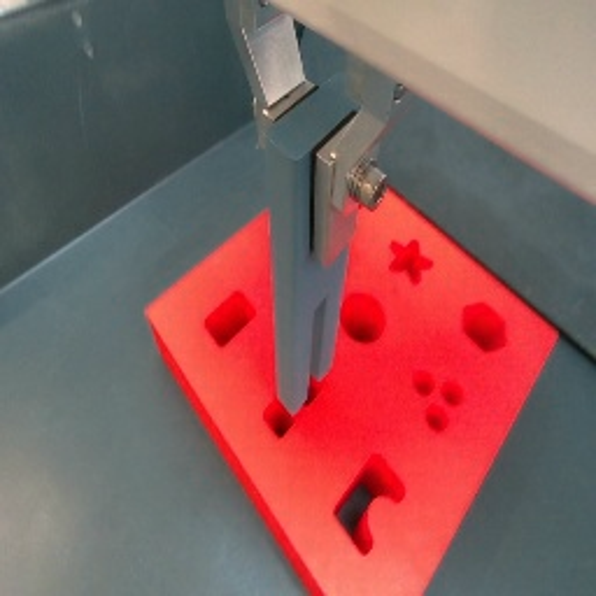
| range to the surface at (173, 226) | 0.39 m |
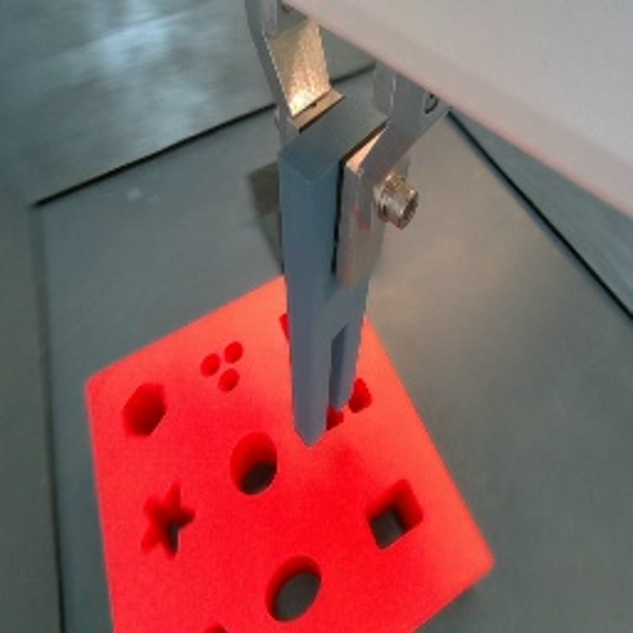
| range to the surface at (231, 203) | 0.47 m |
